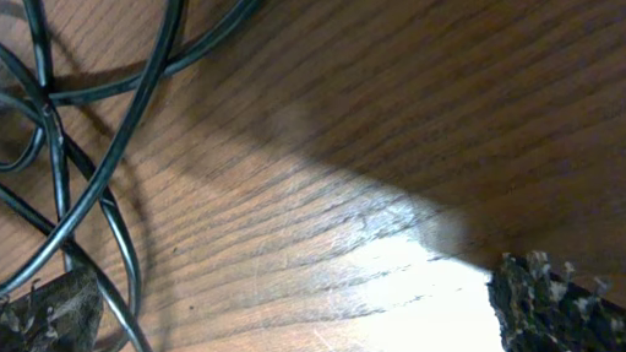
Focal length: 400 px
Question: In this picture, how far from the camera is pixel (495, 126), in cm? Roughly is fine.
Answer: approximately 9 cm

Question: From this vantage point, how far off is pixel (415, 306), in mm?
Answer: approximately 110 mm

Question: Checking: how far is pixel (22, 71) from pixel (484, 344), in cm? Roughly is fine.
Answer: approximately 16 cm

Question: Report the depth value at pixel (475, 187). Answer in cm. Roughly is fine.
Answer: approximately 9 cm

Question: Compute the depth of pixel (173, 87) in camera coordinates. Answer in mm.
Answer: approximately 114 mm

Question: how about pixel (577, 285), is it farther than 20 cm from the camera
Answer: nope

